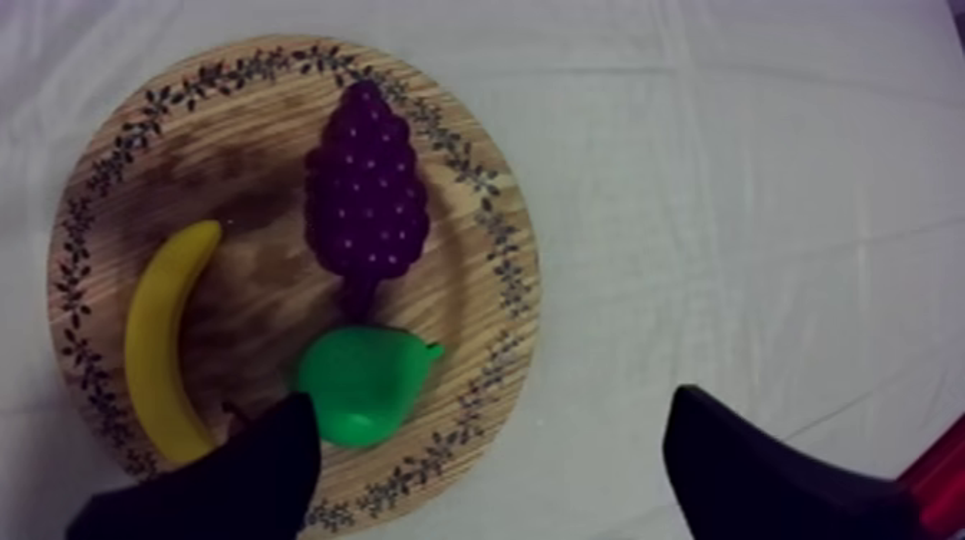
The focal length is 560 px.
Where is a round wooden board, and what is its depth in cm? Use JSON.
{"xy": [114, 187], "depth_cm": 29.2}
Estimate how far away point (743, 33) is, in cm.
46.3
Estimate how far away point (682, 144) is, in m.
0.429
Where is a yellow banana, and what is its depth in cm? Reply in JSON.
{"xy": [160, 338], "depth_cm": 27.9}
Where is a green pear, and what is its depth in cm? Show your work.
Location: (362, 382)
Endpoints: (304, 352), (412, 409)
Size in pixels = √((412 - 304)² + (409 - 352)²) = 122 px
Actual size ≈ 7.2 cm
Depth = focal length × actual size / size in pixels = 560 × 7.2 / 122 = 33.0 cm
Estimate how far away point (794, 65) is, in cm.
48.5
